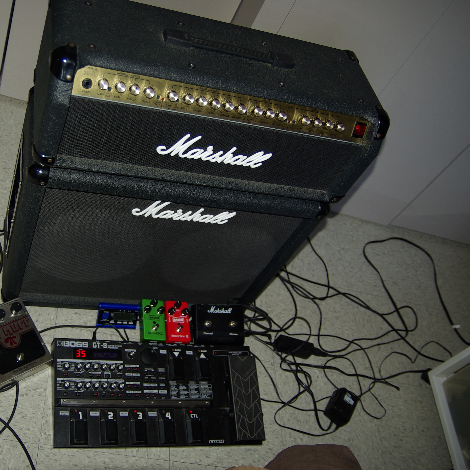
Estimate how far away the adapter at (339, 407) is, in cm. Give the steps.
Opposite edges: (353, 393), (336, 426)
Real size ≈ 10.0 cm
Size in the image = √((353 - 336)² + (426 - 393)²) = 37 px
Focal length ≈ 590 px
Distance from the camera = focal length × real size / size in the image = 590 × 10.0 / 37 = 159.5 cm
